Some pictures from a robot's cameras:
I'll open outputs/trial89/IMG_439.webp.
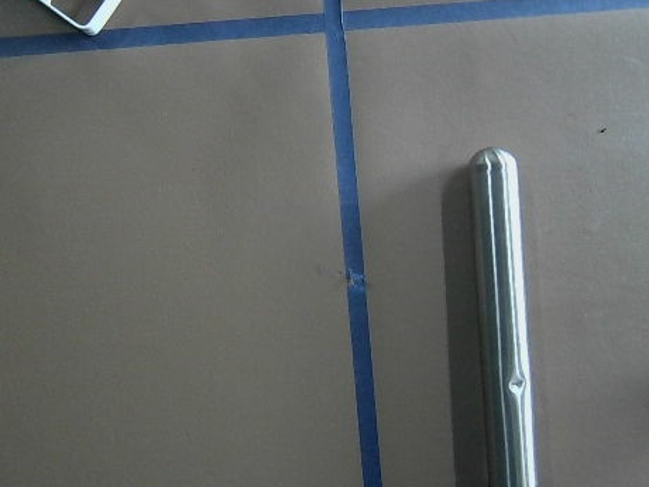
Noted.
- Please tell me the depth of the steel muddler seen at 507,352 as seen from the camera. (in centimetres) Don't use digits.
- Thirty-three centimetres
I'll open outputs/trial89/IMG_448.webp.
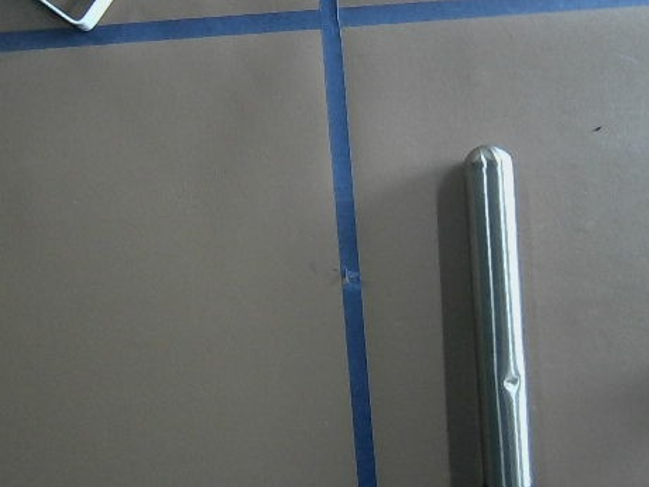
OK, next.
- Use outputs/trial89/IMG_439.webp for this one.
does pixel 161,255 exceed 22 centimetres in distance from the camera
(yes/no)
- Yes
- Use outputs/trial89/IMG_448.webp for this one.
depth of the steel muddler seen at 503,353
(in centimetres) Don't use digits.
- Thirty-three centimetres
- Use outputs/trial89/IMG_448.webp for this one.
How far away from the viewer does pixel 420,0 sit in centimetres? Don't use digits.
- Thirty-four centimetres
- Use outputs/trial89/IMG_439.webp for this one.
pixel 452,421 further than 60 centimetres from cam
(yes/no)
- No
